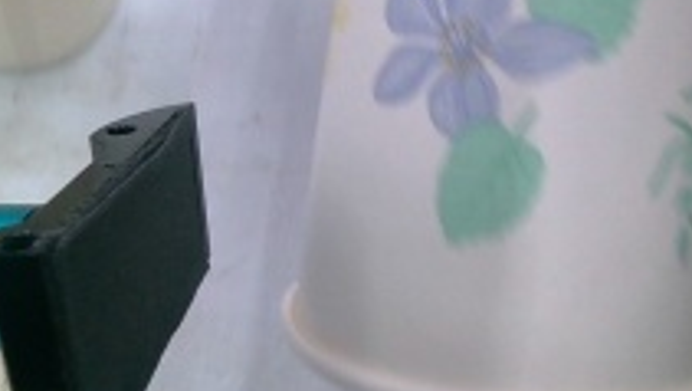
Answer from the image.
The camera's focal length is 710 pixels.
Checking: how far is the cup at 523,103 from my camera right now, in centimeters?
8.0 centimetres.
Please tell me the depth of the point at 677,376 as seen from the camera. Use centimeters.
8.2 centimetres.
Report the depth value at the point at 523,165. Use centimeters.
8.0 centimetres.
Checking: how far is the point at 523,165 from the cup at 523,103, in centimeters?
0.7 centimetres.
